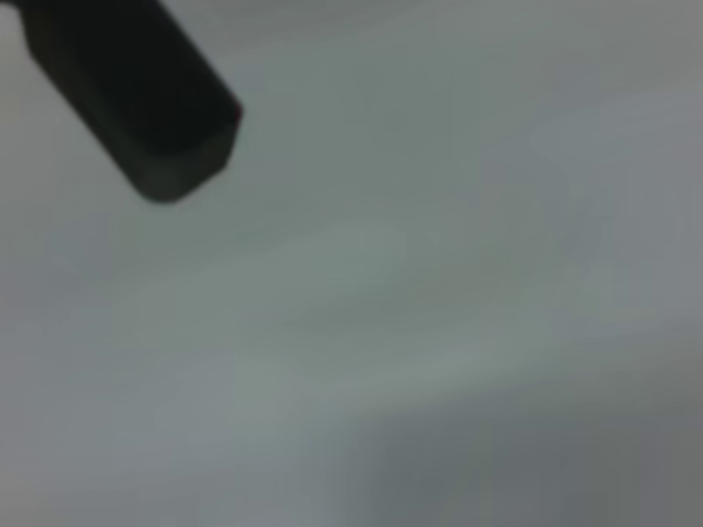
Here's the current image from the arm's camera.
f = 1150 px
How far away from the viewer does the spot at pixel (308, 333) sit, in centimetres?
Approximately 21 centimetres
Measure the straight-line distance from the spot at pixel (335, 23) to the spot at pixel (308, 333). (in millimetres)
Approximately 60 millimetres
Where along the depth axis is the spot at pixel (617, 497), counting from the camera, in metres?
Approximately 0.20 metres
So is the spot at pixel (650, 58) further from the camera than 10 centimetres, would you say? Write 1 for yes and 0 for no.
1
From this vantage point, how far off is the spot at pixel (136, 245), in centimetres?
Approximately 22 centimetres
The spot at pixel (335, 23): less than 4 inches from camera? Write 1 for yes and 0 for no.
0
